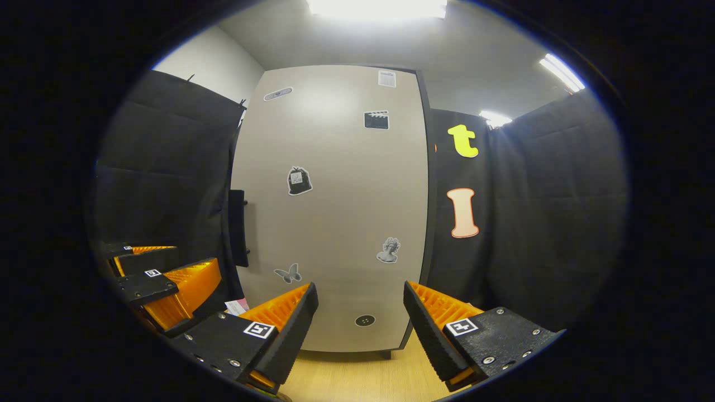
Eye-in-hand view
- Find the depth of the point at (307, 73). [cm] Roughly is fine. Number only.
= 28
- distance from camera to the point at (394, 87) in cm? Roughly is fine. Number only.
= 30
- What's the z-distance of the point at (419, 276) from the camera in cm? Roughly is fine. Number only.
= 29
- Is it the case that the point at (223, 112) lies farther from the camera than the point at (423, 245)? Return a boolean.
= True
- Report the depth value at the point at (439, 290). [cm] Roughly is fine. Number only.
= 76
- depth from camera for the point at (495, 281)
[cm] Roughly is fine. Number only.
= 68
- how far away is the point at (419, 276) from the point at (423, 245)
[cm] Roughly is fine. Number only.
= 7
